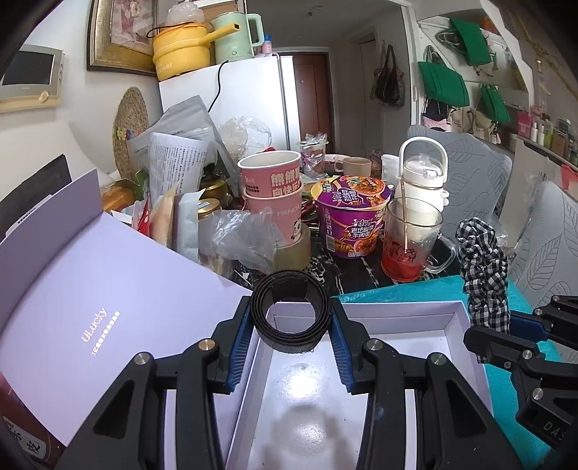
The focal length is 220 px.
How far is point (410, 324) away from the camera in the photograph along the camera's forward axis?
8.40 inches

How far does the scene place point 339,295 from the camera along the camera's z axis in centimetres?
29.9

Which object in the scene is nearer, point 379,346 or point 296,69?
point 379,346

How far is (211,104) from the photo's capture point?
0.63 m

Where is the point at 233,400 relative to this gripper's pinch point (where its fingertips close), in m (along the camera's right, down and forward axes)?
(-0.041, 0.085, 0.006)

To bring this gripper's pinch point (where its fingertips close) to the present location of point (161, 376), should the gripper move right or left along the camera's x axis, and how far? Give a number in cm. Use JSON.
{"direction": "left", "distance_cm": 4.7}

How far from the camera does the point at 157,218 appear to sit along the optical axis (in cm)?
24.9

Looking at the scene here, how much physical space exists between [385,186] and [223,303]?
1.013ft

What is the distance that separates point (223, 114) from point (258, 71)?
0.679 ft

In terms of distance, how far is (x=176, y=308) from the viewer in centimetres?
16.8

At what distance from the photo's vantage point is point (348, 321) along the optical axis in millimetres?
94

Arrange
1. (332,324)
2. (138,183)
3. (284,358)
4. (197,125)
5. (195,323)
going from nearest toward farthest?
(332,324) → (195,323) → (284,358) → (197,125) → (138,183)

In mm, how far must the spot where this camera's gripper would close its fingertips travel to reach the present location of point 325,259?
254

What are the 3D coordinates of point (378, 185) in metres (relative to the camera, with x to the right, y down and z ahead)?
(0.156, -0.102, 0.351)

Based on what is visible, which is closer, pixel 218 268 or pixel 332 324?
pixel 332 324

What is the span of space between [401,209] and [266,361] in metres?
0.28

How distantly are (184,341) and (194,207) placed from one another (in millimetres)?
152

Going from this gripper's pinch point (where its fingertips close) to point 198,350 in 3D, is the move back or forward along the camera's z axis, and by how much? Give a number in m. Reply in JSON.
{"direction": "back", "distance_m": 0.058}

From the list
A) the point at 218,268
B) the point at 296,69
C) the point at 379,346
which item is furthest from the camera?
the point at 296,69

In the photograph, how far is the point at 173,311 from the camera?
0.17 m

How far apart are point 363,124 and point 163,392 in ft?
10.27

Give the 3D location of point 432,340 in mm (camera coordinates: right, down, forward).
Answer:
(175, 116, 207)

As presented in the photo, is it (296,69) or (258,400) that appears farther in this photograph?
(296,69)

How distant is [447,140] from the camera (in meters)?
0.54

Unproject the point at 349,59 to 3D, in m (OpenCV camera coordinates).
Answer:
(0.860, -2.577, 2.210)

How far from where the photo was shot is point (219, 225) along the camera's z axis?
0.22 m

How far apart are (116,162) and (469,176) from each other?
33.68 inches
